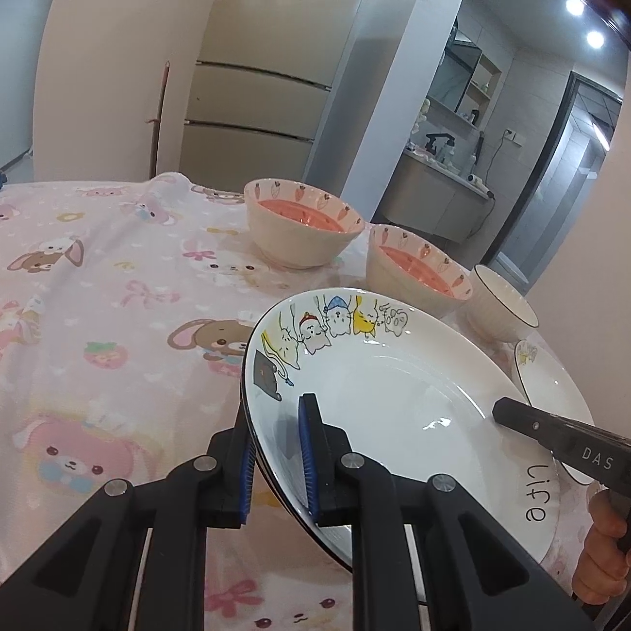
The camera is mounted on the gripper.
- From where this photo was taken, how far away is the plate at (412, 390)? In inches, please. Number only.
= 7.4
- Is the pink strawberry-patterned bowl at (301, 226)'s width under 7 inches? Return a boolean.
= true
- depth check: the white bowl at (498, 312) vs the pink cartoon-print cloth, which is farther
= white bowl
